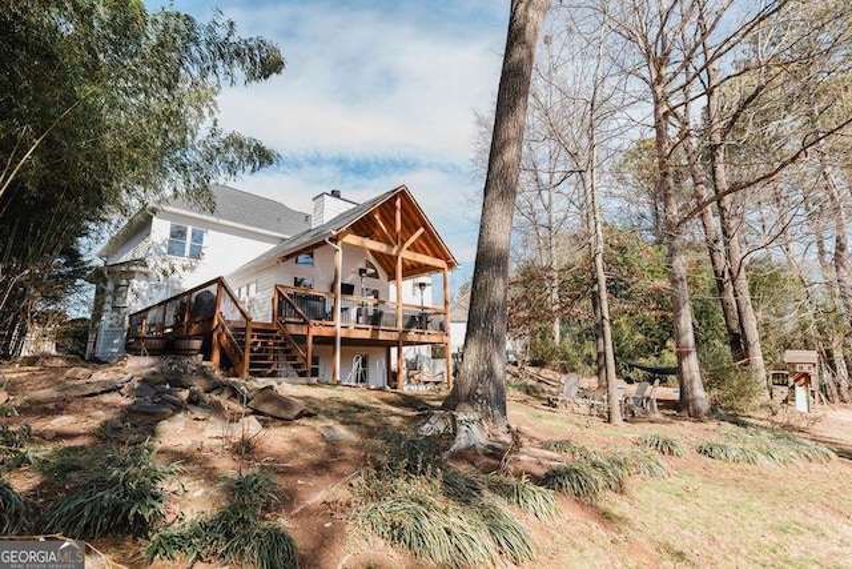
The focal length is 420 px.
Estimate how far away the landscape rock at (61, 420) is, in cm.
434.6
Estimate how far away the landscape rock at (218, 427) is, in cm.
443.4
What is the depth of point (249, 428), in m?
4.52
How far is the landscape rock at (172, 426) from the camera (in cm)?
444.9
